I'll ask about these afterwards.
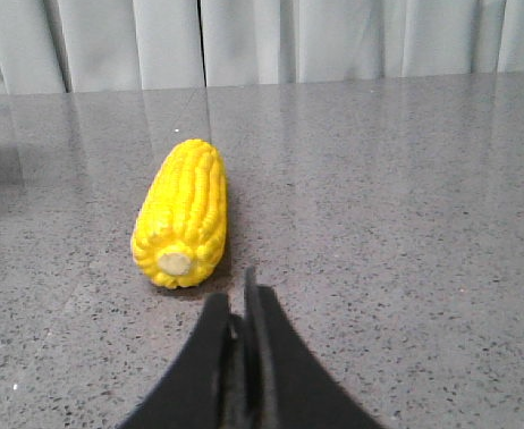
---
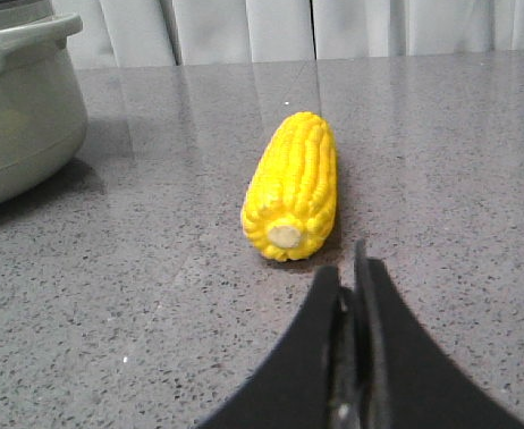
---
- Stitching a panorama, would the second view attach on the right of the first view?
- no
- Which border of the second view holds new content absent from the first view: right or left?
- left
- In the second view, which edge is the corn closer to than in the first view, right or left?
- right
